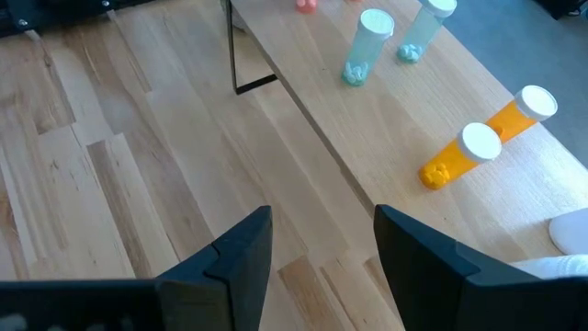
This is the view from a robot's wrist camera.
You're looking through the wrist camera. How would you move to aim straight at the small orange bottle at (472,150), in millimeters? right by 97, up by 0
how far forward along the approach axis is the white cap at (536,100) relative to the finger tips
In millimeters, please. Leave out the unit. 115
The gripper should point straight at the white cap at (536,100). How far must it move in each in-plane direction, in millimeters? right by 156, up by 26
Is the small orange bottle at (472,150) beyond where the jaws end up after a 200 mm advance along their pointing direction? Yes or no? no
